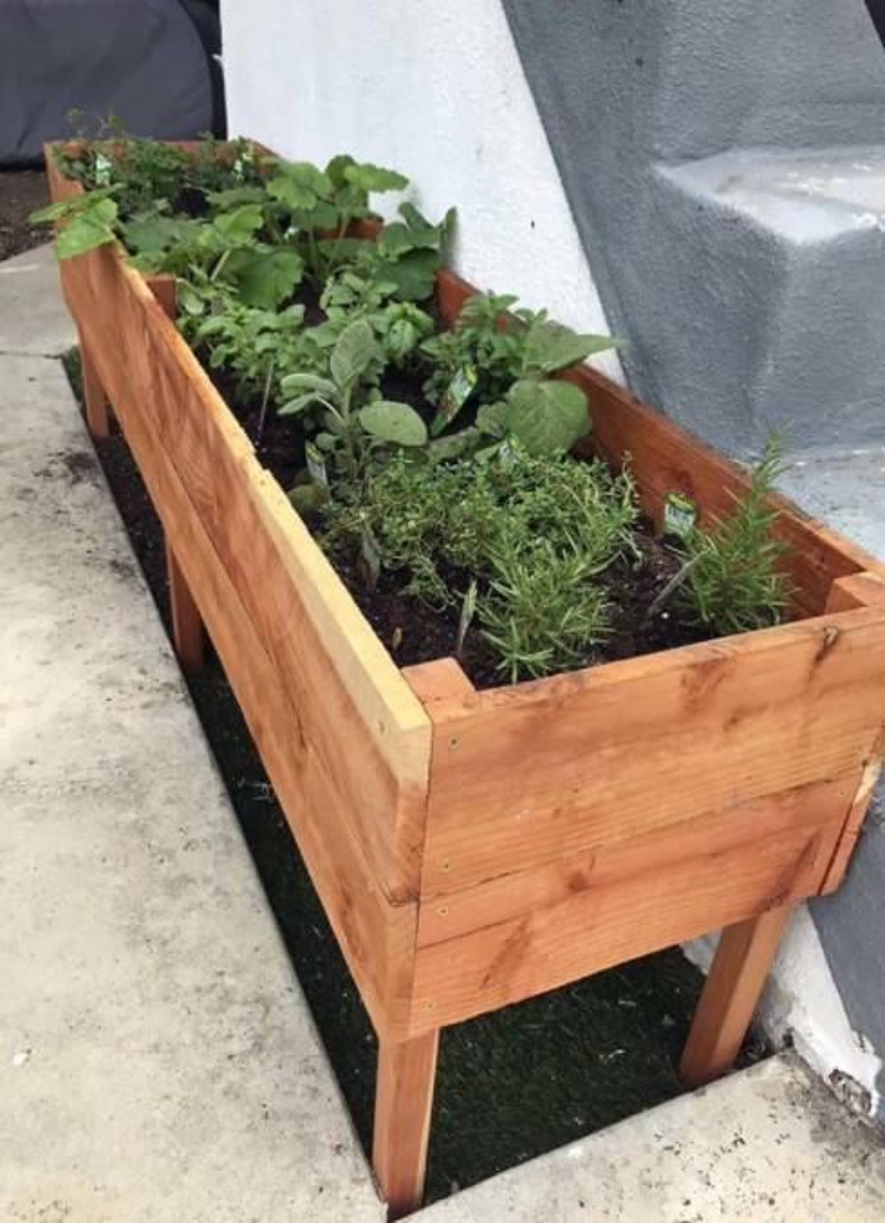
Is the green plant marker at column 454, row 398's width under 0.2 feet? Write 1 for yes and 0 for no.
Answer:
1
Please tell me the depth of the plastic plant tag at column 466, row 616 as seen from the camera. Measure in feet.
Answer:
6 feet
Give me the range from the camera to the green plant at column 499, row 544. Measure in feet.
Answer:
7 feet
